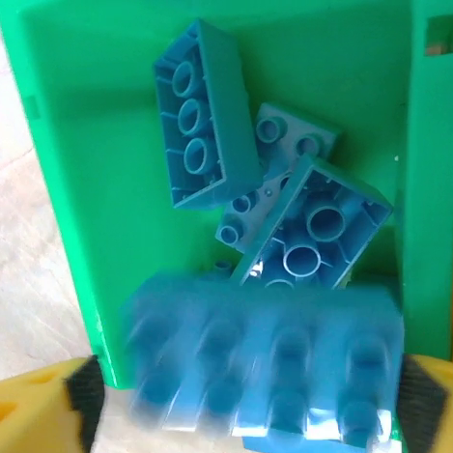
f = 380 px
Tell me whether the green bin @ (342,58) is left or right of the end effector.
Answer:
right
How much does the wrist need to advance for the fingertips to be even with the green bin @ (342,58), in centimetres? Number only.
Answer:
9.3
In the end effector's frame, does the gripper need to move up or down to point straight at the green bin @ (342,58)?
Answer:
up
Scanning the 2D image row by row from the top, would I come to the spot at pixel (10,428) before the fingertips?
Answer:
no
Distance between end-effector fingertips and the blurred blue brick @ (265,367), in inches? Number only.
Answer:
0.3
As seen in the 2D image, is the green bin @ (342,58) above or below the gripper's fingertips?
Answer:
above
